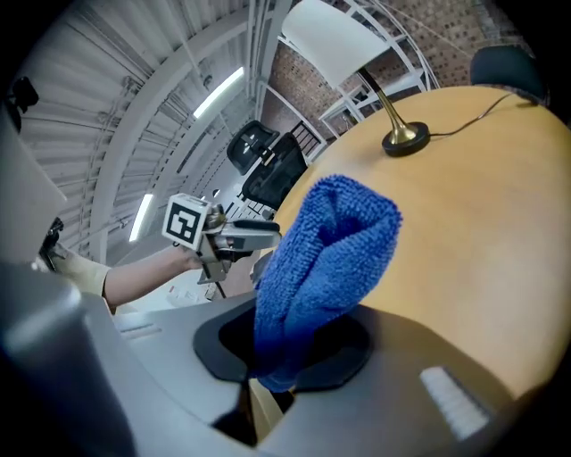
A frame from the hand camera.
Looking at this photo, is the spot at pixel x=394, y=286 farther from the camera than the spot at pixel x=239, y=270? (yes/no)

no

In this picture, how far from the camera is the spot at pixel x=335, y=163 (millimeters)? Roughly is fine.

499 mm

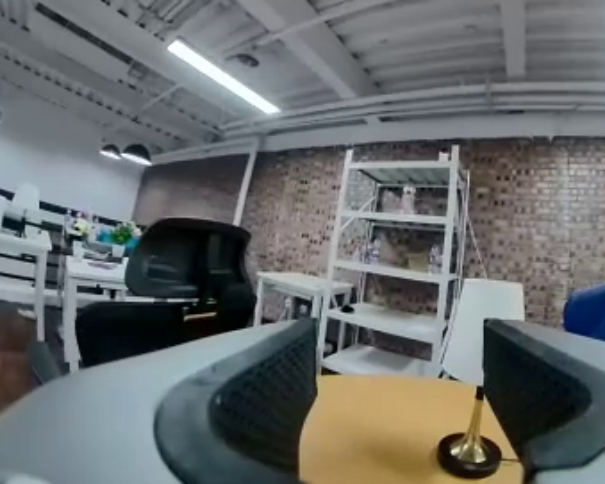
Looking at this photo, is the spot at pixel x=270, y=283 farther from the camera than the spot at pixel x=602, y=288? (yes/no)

yes

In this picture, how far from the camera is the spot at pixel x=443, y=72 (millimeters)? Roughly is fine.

1983 mm

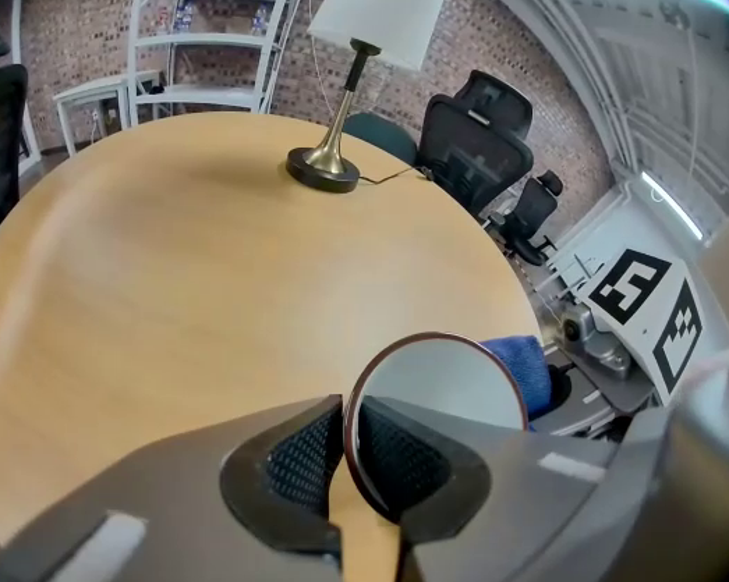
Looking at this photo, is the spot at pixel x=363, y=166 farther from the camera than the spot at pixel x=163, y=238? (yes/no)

yes

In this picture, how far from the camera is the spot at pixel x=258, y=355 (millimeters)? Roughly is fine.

143 mm

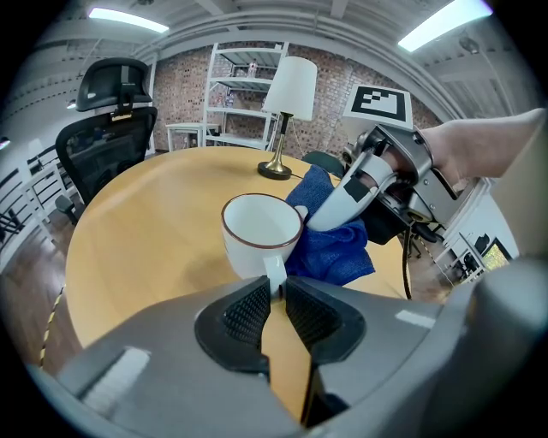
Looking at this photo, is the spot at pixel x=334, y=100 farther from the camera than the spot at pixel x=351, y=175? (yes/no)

yes

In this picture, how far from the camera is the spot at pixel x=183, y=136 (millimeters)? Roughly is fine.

2115 mm

